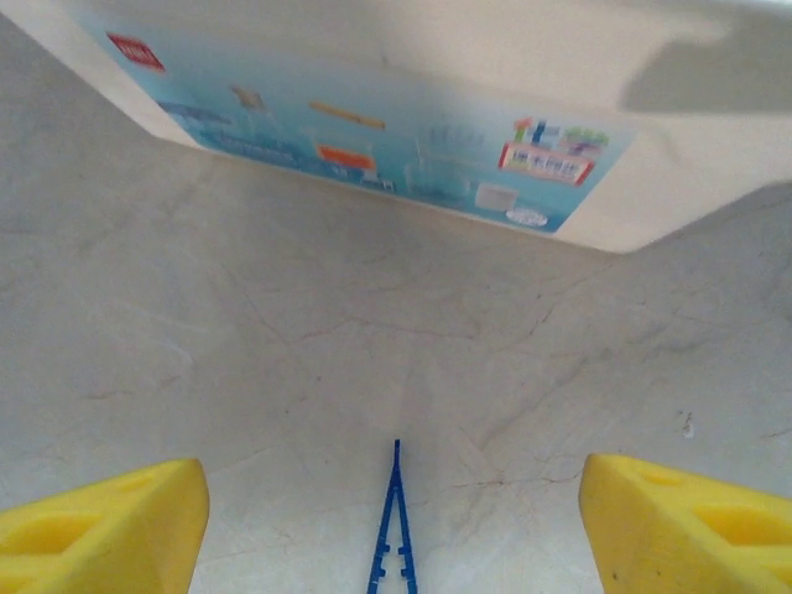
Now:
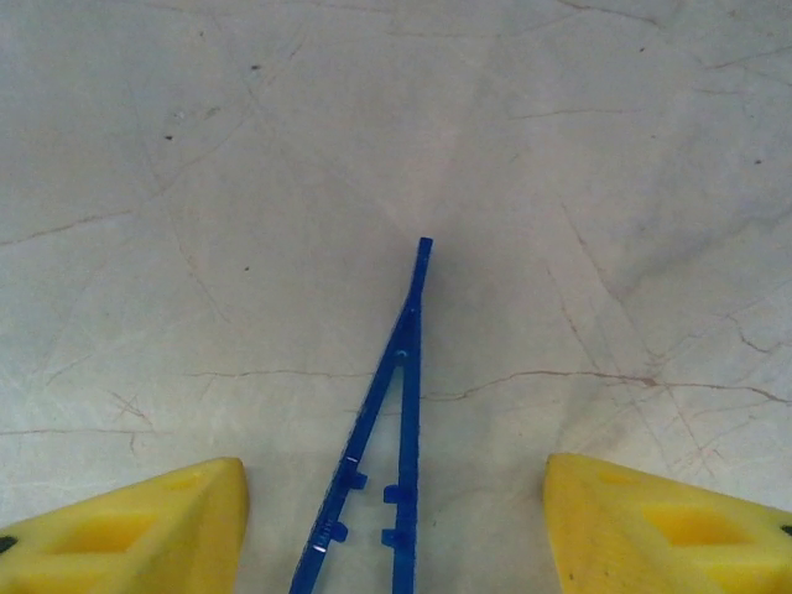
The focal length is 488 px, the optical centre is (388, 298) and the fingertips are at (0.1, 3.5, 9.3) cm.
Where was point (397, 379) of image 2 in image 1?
[395, 499]
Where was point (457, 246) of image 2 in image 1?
[410, 437]
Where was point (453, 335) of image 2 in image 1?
[415, 476]
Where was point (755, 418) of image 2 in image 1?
[548, 491]
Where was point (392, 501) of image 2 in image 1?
[402, 554]
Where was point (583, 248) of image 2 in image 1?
[462, 430]
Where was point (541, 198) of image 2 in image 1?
[441, 412]
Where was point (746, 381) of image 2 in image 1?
[540, 475]
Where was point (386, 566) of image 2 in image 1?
[404, 586]
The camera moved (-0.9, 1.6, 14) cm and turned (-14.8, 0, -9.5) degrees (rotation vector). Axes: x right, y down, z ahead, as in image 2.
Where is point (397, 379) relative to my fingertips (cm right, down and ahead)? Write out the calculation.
Same point in image 1: (395, 499)
Lens distortion: small, but there's too little parallax to triangulate reliably
Depth by eye: about 9.3 cm
Right of the camera = (x - centre x) * depth / focal length = (397 - 388) * 9.3 / 488 = 0.2 cm
Down from the camera = (y - centre y) * depth / focal length = (379 - 298) * 9.3 / 488 = 1.5 cm
From the fingertips = (right, down, depth) - fingertips = (0.2, 1.5, 9.3) - (0.1, 3.5, 9.3) = (0.1, -2.0, 0.0) cm
Between the fingers? maybe
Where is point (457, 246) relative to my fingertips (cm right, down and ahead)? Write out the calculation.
Same point in image 1: (410, 437)
Lens distortion: small
With the camera's turn undone = (410, 437) rotated by (14.8, 0, 9.5) degrees = (397, 310)
Shift in y = 310 - 246 = 64 px
Pixels from centre = 310 - 298 = 12 px
Depth = (focal length * move down - pixels from centre * move ahead) / shift = (488 * 1.6 - 12 * 14) / 64 = (780.8 - 168) / 64 = 612.8 / 64 = 9.6 cm
Right of the camera = (x - centre x) * depth / focal length = (457 - 388) * 9.6 / 488 = 1.4 cm
Down from the camera = (y - centre y) * depth / focal length = (246 - 298) * 9.6 / 488 = -1.0 cm
From the fingertips = (right, down, depth) - fingertips = (1.4, -1.0, 9.6) - (0.1, 3.5, 9.3) = (1.3, -4.5, 0.3) cm
Between the fingers? no
